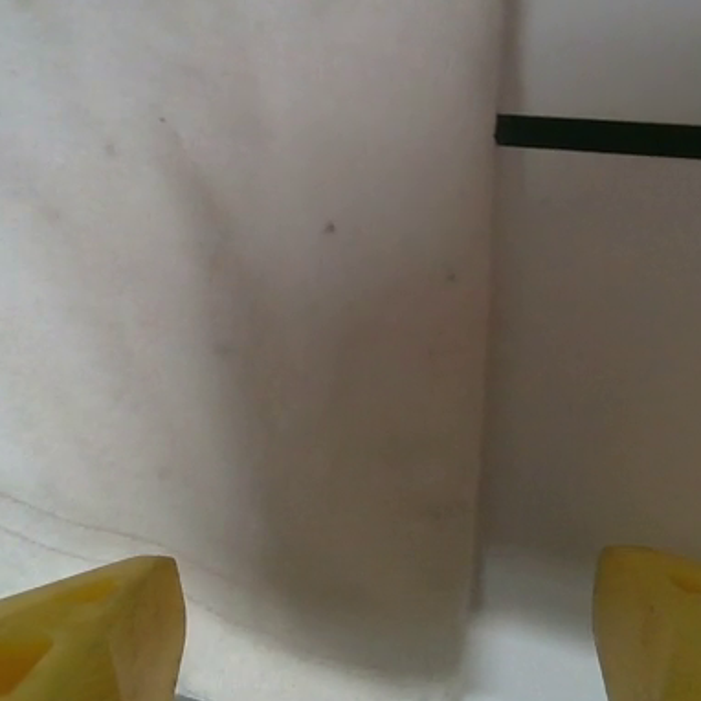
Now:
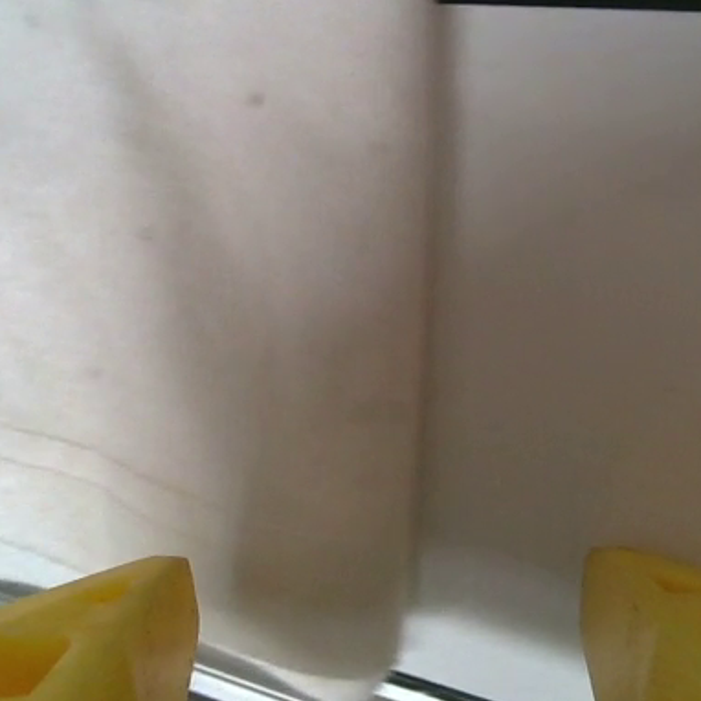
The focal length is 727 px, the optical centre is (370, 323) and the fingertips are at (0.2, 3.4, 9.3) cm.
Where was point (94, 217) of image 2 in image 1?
[168, 329]
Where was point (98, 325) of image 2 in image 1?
[167, 429]
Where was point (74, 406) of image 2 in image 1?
[138, 503]
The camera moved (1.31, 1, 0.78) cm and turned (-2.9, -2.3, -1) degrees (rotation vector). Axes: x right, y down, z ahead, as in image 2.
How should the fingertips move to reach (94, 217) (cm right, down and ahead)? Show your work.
Same point in image 1: (168, 329)
Lens distortion: small
Without the rotation = (168, 329) rotated by (2.9, 2.3, 1) degrees = (199, 289)
Disparity in x = 199 - 94 = 105 px
Pixels from centre = 199 - 370 = -171 px
Depth = (focal length * move right - pixels from centre * move ahead) / disparity = (727 * 1.31 - (-171) * 0.78) / 105 = (952.37 - (-133.38)) / 105 = 1085.75 / 105 = 10.3 cm
Right of the camera = (x - centre x) * depth / focal length = (94 - 370) * 10.3 / 727 = -3.9 cm
Down from the camera = (y - centre y) * depth / focal length = (217 - 323) * 10.3 / 727 = -1.5 cm
From the fingertips = (right, down, depth) - fingertips = (-3.9, -1.5, 10.3) - (0.2, 3.4, 9.3) = (-4.1, -4.9, 1.0) cm
Is that point where the fingertips would close? no
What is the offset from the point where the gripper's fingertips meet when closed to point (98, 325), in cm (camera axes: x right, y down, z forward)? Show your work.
Same point in image 1: (167, 429)
Lens distortion: small
Without the rotation = (167, 429) rotated by (2.9, 2.3, 1) degrees = (198, 388)
Disparity in x = 198 - 98 = 100 px
Pixels from centre = 198 - 370 = -172 px
Depth = (focal length * move right - pixels from centre * move ahead) / disparity = (727 * 1.31 - (-172) * 0.78) / 100 = (952.37 - (-134.16)) / 100 = 1086.53 / 100 = 10.9 cm
Right of the camera = (x - centre x) * depth / focal length = (98 - 370) * 10.9 / 727 = -4.1 cm
Down from the camera = (y - centre y) * depth / focal length = (325 - 323) * 10.9 / 727 = 0.0 cm
From the fingertips = (right, down, depth) - fingertips = (-4.1, 0.0, 10.9) - (0.2, 3.4, 9.3) = (-4.3, -3.4, 1.6) cm
Is that point where the fingertips would close? no
